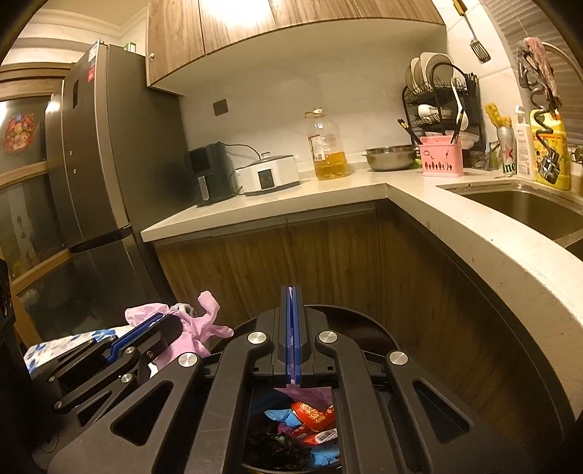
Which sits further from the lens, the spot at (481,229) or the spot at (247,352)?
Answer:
Of the spot at (247,352) and the spot at (481,229), the one with the larger depth is the spot at (481,229).
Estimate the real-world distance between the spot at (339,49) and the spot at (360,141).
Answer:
The Euclidean distance from the spot at (339,49) to the spot at (360,141) measures 0.574 m.
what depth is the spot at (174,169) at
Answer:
The estimated depth of the spot at (174,169) from the camera is 1.109 m.
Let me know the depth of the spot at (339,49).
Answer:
Relative to the camera, the spot at (339,49) sits at a depth of 0.911 m.
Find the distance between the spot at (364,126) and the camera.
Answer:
The range from the camera to the spot at (364,126) is 1.080 m.
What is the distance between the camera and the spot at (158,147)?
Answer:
The camera's distance to the spot at (158,147) comes out to 0.976 m.
